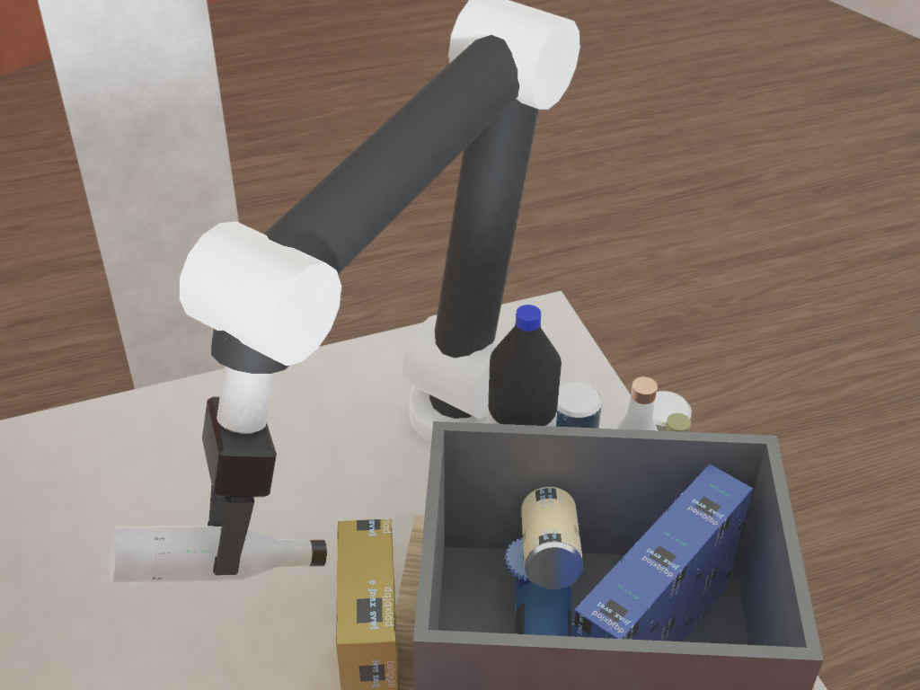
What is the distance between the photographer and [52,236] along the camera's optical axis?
2990mm

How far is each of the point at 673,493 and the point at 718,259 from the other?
162.8 cm

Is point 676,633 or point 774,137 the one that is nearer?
point 676,633

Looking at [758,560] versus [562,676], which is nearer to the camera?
[562,676]

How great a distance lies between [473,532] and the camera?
1.485m

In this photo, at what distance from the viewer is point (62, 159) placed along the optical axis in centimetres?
325.1

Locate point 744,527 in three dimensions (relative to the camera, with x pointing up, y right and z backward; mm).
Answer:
(-226, 352, -1450)

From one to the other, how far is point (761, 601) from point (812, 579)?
0.945 meters

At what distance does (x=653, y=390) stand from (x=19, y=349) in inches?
69.95

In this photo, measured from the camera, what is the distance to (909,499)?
2369 millimetres

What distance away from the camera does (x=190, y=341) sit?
8.254 feet

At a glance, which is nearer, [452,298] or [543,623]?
[543,623]

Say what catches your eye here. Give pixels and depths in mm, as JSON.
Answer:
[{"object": "bottle", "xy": [199, 553], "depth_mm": 1255}, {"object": "box", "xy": [366, 605], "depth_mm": 1189}]

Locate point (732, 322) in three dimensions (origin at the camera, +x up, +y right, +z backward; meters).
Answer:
(0.054, 0.645, -2.768)

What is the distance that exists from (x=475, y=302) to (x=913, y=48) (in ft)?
9.216

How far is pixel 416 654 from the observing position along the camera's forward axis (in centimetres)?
116.6

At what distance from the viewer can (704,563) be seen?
1.313m

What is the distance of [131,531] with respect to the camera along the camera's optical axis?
1245mm
